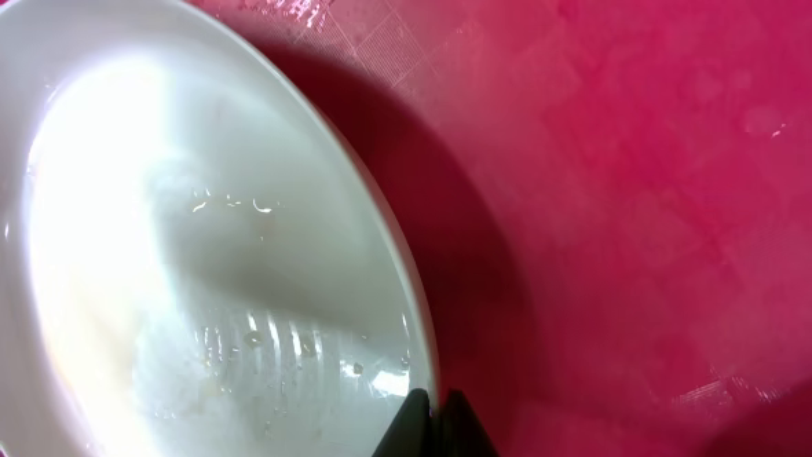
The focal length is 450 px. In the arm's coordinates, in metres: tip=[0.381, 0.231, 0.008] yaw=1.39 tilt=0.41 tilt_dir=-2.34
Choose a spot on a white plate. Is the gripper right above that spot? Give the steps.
White plate: at (218, 344)
Going straight down, the gripper lands at: (456, 378)
Error right in the picture ≈ -0.072 m
Error up in the picture ≈ -0.002 m
Picture right, in the arm's axes = (cos(yaw), sin(yaw)) = (cos(1.39), sin(1.39)) = (0.180, 0.984)
Picture up, in the arm's axes = (-sin(yaw), cos(yaw)) = (-0.984, 0.180)
Move = error right · picture right + error up · picture up = -0.072 · (0.180, 0.984) + (-0.002) · (-0.984, 0.180) = (-0.011, -0.071) m
Goal = tip + move = (0.381, 0.231) + (-0.011, -0.071) = (0.370, 0.160) m
Distance to move = √((-0.011)² + (-0.071)²) = 0.072 m
Lined up (within 0.02 m)? 0.072 ≥ 0.02, so no
